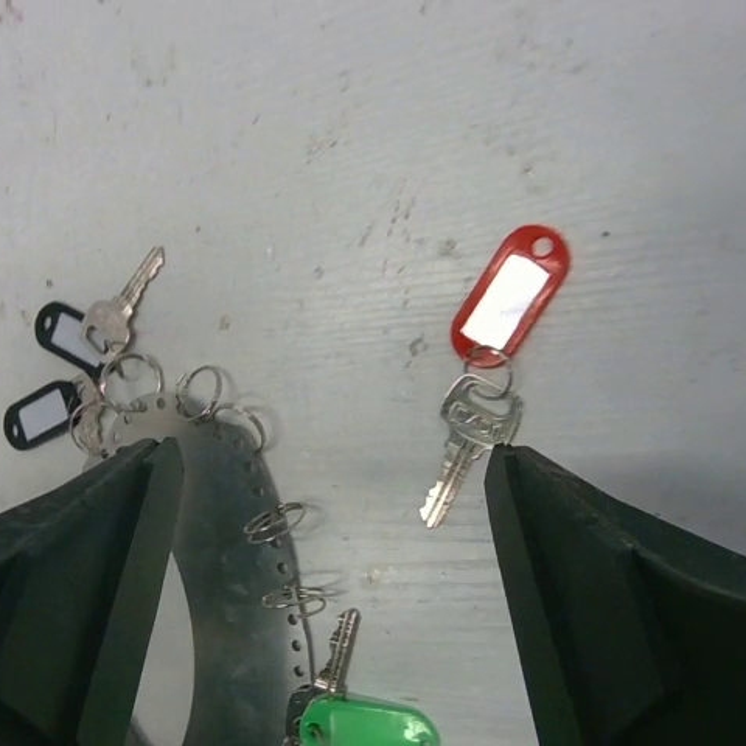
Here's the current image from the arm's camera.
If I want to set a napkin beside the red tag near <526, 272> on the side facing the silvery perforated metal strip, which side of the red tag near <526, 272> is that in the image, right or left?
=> left
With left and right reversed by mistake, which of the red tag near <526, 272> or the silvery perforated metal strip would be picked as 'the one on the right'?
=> the silvery perforated metal strip
